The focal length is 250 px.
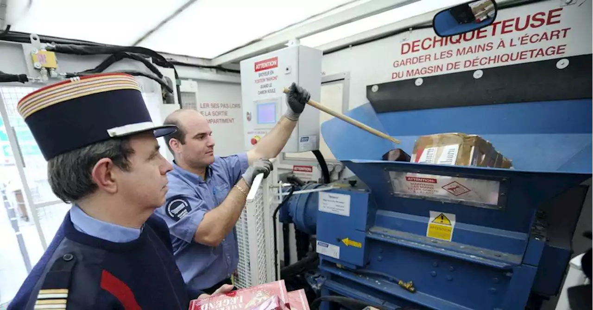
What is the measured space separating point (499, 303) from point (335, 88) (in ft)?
5.59

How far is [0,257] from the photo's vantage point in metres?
2.00

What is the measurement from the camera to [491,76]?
4.37ft

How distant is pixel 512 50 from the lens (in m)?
1.40

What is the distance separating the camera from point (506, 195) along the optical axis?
3.22 feet

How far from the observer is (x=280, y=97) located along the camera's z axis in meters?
1.69

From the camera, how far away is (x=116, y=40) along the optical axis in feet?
5.77

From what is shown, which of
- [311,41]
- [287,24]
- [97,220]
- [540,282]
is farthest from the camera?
[311,41]

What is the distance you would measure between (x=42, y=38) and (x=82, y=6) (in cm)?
49

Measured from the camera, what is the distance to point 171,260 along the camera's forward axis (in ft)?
2.80

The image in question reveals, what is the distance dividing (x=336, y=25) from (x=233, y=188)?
1236 mm

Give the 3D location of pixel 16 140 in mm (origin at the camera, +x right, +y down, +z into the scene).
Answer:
(-1949, -98, 1715)

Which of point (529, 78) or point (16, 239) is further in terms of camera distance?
point (16, 239)

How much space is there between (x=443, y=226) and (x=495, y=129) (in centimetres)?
64

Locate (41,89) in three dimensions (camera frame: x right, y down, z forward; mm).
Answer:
(-584, -150, 563)

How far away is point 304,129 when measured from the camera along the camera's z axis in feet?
5.80

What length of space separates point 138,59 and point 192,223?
4.62 ft

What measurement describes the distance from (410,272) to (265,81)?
4.84 feet

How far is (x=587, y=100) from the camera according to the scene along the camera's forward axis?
1.11 meters

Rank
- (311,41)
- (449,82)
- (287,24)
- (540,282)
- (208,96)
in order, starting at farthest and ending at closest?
(208,96) > (311,41) > (287,24) > (449,82) > (540,282)

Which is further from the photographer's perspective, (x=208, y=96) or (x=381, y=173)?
(x=208, y=96)

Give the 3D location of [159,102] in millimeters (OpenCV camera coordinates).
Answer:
(-1077, -412, 1930)

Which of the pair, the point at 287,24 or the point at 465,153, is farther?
the point at 287,24
